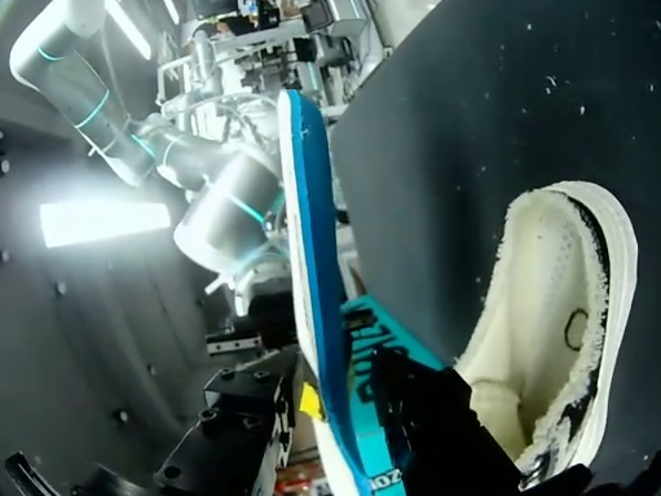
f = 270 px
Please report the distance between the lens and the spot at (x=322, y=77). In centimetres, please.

That's 272.5 centimetres.

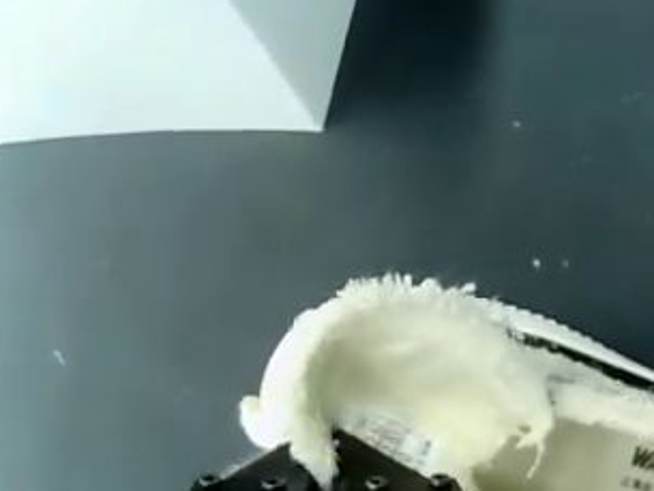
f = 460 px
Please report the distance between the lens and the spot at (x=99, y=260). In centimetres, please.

That's 27.3 centimetres.

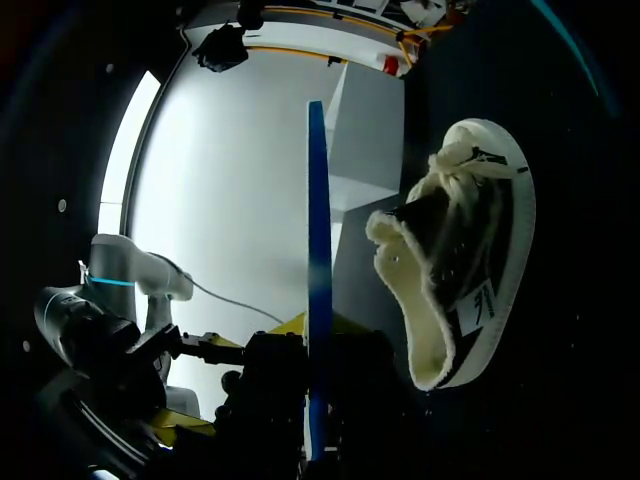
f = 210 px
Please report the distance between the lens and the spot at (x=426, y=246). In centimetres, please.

That's 11.0 centimetres.

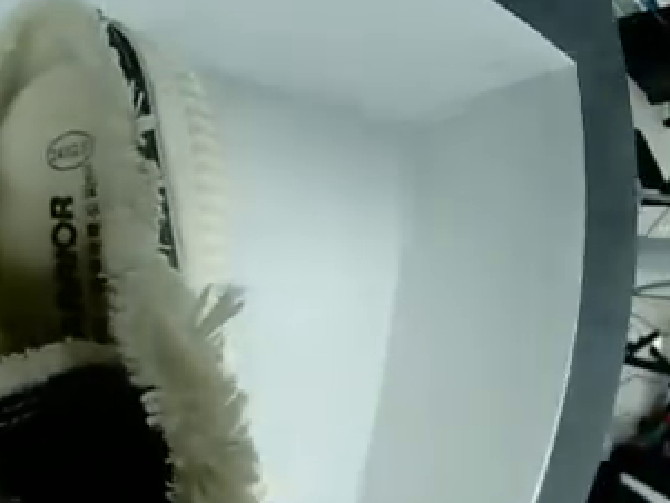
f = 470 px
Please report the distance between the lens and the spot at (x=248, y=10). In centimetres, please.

That's 18.6 centimetres.

